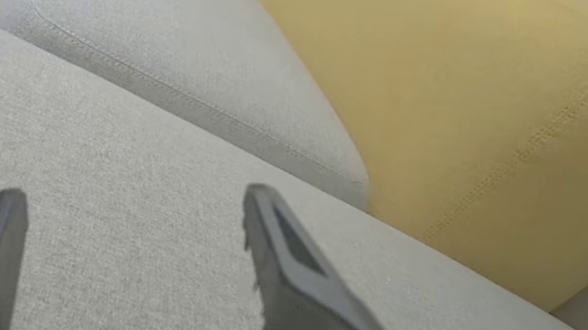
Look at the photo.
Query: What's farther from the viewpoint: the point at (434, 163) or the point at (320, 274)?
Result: The point at (434, 163).
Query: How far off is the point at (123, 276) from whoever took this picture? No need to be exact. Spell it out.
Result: Ten inches.
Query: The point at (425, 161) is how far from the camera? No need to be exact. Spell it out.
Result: Thirty-three inches.
